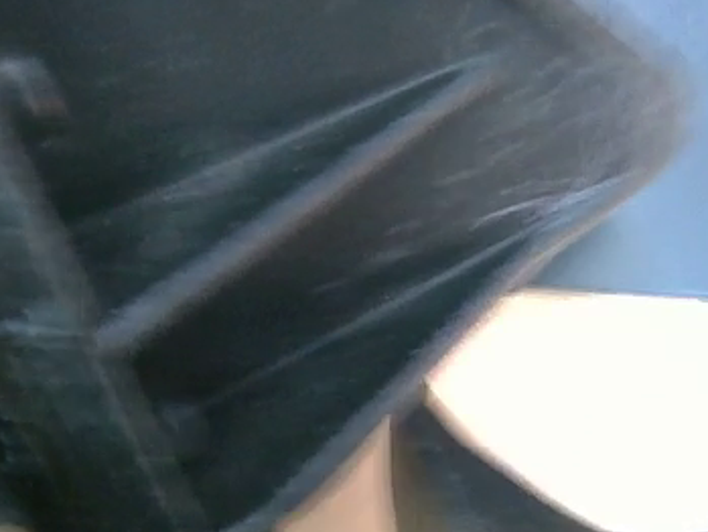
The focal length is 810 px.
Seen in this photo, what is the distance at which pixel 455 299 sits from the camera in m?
0.09

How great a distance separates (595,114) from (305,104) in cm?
4.0

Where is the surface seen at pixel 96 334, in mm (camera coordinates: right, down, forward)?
(-21, 5, 63)

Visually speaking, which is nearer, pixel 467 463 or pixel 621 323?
pixel 467 463

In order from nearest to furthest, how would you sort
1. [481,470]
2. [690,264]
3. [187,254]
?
[187,254]
[481,470]
[690,264]

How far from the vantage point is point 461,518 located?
8.2 cm

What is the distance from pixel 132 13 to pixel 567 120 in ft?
0.17

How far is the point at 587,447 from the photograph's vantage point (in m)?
0.17

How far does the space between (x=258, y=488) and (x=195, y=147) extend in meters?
0.03

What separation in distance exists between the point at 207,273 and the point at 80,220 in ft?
0.04

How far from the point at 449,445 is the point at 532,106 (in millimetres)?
45

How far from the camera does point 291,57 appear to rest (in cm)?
7.2

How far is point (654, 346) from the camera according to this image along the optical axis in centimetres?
16.7

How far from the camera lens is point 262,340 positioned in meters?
0.08

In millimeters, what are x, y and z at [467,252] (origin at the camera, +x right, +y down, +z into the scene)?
(13, -1, 92)

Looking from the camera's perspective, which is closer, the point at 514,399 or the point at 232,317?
the point at 232,317

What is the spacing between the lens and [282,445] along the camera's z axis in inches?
3.14

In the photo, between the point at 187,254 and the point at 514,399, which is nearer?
the point at 187,254

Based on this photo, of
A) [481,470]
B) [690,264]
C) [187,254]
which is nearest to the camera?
[187,254]

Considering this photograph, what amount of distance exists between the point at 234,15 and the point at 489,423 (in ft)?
0.40

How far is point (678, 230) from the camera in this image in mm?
156

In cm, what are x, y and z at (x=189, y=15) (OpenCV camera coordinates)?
(-1.3, -2.0, 6.5)

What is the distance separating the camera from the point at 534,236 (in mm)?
96
